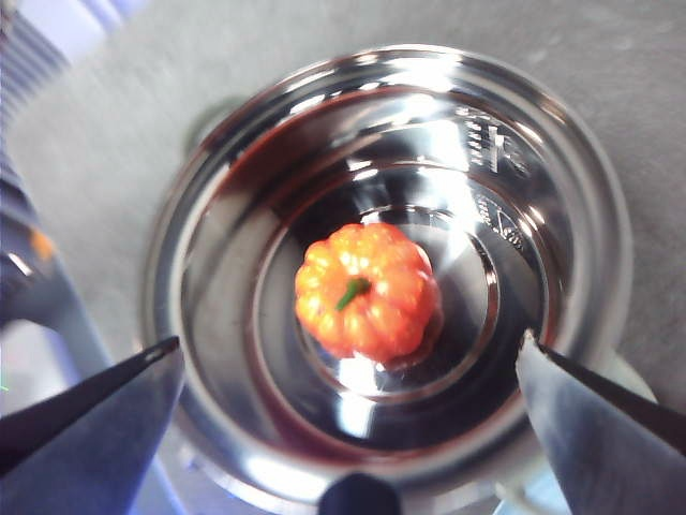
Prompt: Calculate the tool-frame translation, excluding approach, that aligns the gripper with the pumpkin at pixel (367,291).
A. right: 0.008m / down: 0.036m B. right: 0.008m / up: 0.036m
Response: A

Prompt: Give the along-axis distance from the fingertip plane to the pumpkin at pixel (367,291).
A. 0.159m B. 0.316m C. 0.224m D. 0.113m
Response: D

